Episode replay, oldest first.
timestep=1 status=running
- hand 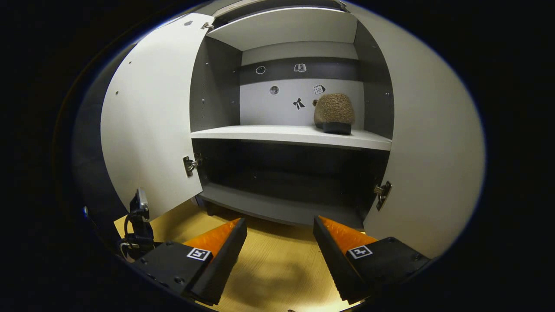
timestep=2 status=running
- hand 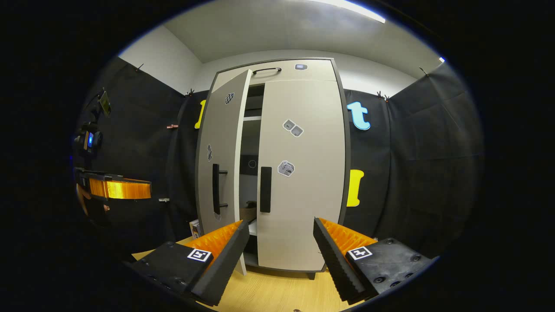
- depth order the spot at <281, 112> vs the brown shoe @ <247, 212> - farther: brown shoe @ <247, 212>
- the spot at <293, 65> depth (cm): 43.8
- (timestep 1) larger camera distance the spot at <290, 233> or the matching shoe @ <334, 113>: spot at <290, 233>
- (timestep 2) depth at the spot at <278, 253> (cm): 36.3
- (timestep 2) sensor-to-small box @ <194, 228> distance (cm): 52.3
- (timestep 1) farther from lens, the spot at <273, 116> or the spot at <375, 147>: spot at <273, 116>
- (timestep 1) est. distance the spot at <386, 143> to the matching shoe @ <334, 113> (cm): 10.6
